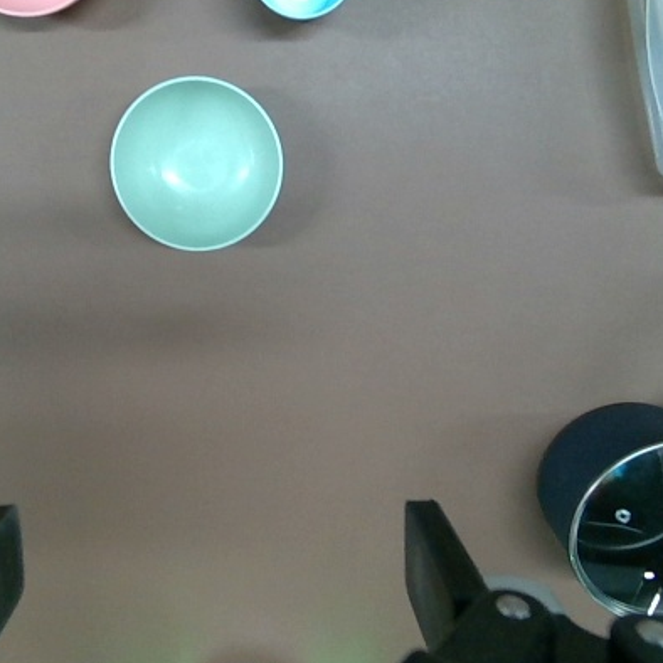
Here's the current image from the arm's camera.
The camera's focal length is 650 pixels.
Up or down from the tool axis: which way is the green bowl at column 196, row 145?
up

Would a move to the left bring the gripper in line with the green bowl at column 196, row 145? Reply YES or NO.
YES

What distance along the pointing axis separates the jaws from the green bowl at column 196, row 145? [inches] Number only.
16.1

